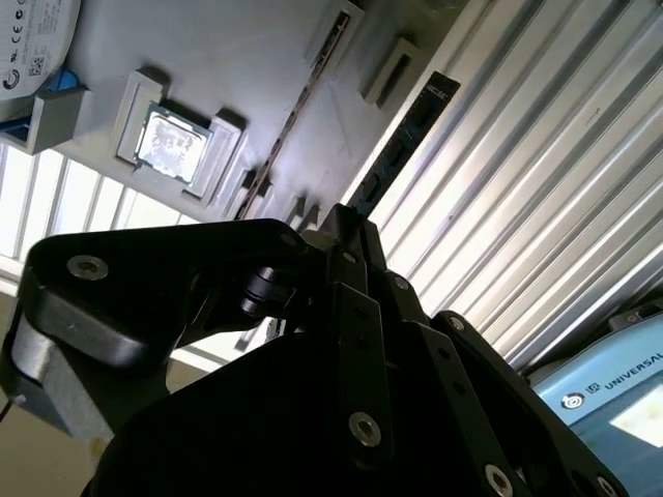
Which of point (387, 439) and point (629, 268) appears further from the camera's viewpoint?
point (629, 268)

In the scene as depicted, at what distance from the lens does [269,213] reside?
0.876 ft

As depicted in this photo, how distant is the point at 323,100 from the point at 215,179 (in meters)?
0.08

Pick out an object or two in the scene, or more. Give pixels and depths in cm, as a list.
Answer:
- ram (407, 135): 13.9 cm

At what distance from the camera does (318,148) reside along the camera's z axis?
245 millimetres

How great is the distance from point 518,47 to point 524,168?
0.07 m

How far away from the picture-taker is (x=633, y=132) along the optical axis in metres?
0.24

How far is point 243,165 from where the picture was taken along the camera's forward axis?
0.820 feet

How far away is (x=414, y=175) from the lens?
261 millimetres

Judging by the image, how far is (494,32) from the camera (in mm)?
220

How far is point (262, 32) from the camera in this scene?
21.5cm

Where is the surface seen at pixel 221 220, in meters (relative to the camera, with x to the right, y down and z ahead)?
(-0.071, -0.018, 0.268)

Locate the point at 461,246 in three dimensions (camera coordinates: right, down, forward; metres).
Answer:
(0.092, 0.000, 0.286)

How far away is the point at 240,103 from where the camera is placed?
0.763 feet

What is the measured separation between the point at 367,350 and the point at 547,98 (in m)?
0.23

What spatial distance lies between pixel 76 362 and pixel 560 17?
0.26 metres

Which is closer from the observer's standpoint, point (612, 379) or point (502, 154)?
point (502, 154)

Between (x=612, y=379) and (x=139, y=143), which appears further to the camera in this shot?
(x=612, y=379)
